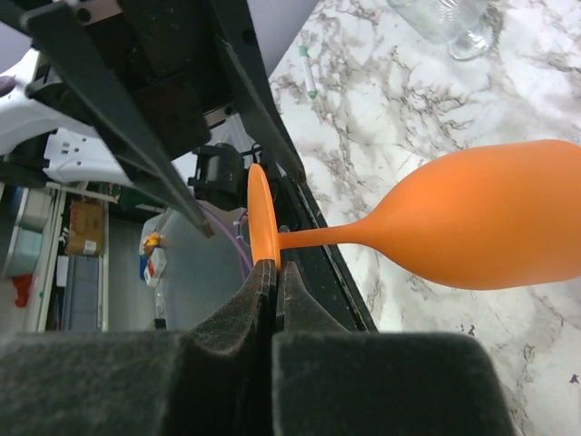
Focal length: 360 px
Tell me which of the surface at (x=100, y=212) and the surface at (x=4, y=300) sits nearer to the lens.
surface at (x=4, y=300)
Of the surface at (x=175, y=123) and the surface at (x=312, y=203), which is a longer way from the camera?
surface at (x=312, y=203)
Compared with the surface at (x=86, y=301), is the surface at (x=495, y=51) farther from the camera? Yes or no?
no
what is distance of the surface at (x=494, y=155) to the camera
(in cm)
16.3
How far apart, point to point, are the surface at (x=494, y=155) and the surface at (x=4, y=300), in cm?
271.6
